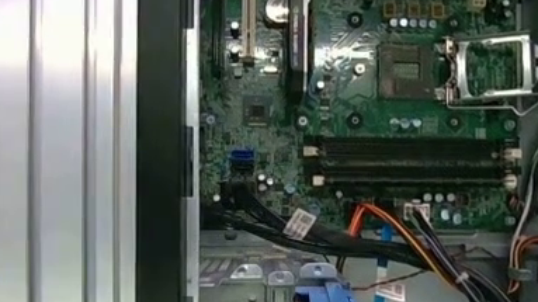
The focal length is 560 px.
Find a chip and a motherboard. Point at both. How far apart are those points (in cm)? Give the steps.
Chip: pixel (405, 65), depth ≈ 41.7 cm
Motherboard: pixel (364, 54), depth ≈ 41.5 cm
Difference in the image plane ≈ 3.2 cm
Depth difference = 41.7 - 41.5 = 0.2 cm
Distance = √(difference in the image plane² + depth difference²) = √(3.2² + 0.2²) = 3.2 cm
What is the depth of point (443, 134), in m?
0.418
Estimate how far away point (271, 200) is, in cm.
40.4
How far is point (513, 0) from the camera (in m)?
0.423
